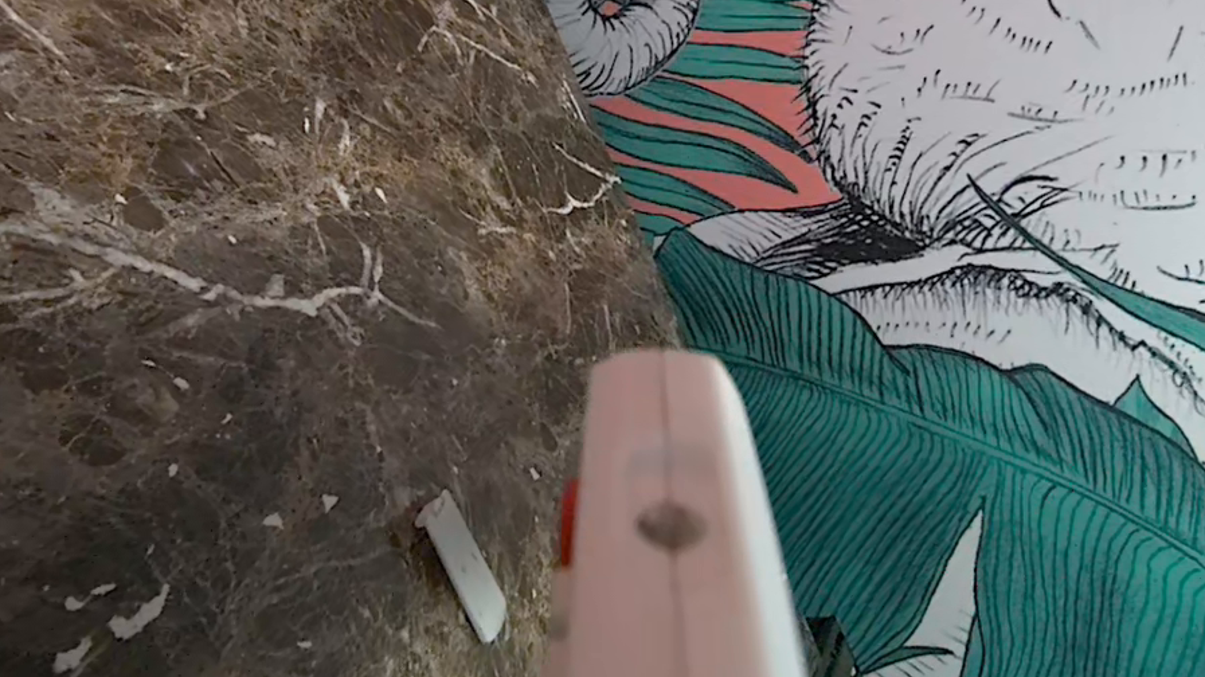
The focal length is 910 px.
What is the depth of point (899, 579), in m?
0.798
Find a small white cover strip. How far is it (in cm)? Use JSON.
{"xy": [461, 586], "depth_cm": 38.5}
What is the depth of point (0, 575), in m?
0.234
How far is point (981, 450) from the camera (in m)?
0.774
